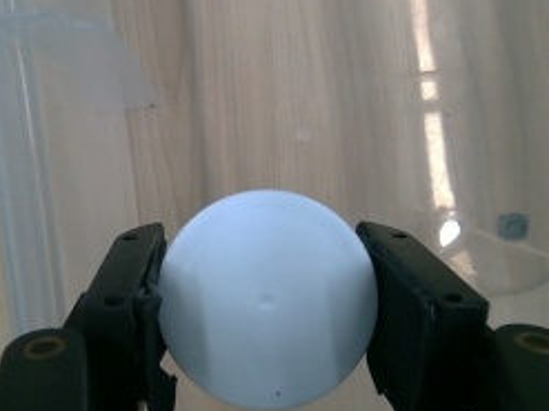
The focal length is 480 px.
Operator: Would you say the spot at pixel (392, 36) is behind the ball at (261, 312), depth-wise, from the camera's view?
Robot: yes
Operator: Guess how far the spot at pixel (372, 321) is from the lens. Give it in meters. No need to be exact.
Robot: 0.09 m
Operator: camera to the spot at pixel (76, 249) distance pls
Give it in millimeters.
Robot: 186 mm
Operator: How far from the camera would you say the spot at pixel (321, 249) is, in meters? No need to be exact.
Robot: 0.08 m
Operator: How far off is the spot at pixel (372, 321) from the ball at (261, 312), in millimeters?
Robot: 21 mm
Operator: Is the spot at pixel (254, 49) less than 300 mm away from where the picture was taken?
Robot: yes
